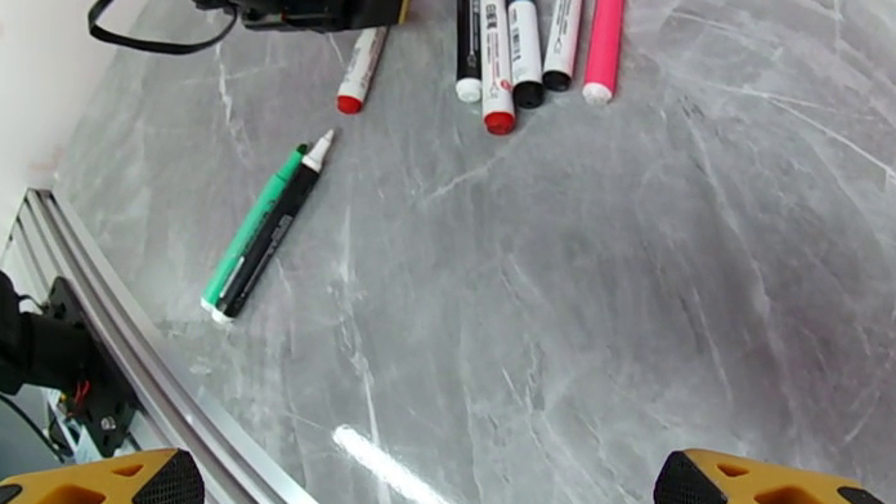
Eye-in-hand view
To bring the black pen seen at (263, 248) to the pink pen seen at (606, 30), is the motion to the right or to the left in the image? right
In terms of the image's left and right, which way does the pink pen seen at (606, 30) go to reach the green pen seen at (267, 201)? left
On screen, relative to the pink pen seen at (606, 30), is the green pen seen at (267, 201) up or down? down
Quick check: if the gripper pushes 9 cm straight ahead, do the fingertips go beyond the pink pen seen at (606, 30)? Nope.
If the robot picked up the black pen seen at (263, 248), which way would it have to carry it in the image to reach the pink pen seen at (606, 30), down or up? up
